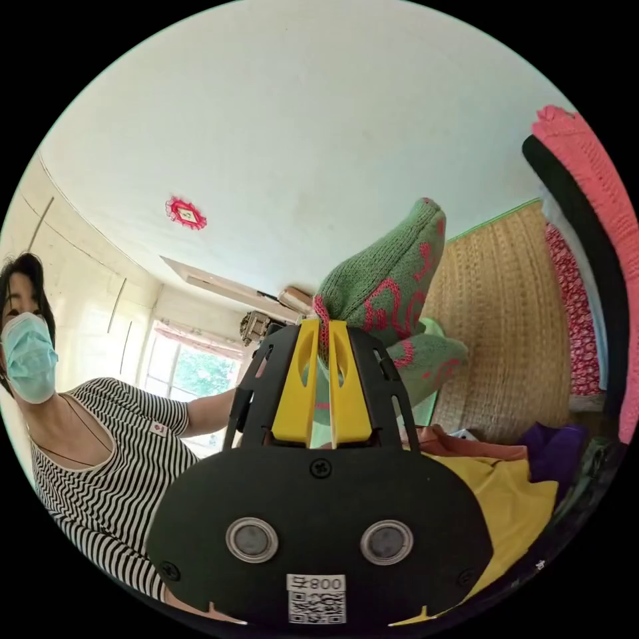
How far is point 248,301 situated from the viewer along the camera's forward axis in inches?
98.85

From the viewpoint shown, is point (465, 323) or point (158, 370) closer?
point (465, 323)

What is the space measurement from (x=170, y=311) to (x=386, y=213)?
12.909 feet

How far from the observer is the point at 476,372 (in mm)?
312

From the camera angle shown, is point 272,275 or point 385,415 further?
point 272,275

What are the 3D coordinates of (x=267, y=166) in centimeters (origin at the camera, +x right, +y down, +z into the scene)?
(-15.9, -45.9, 41.2)

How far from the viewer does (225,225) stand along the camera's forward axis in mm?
755

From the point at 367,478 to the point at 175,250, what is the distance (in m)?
1.78

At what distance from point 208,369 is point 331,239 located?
145.15 inches

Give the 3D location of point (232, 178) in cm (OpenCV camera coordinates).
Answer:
(-30.3, -49.1, 46.8)

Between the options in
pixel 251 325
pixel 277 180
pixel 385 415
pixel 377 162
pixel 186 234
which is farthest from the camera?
pixel 251 325

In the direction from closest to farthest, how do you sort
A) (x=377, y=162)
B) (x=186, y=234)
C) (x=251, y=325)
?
(x=377, y=162), (x=186, y=234), (x=251, y=325)

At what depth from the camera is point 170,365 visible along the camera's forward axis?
301.9cm

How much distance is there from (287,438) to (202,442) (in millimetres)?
4705

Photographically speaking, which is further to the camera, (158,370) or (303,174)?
(158,370)

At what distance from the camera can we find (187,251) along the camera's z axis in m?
1.14

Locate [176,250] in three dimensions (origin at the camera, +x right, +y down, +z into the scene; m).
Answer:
(-1.194, -0.605, 1.168)

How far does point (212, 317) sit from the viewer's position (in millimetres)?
3157

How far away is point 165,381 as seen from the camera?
9.739 feet

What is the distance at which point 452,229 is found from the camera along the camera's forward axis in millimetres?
426

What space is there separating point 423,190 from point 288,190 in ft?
1.30

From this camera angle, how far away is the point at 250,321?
2771 mm

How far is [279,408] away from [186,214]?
3.590 feet
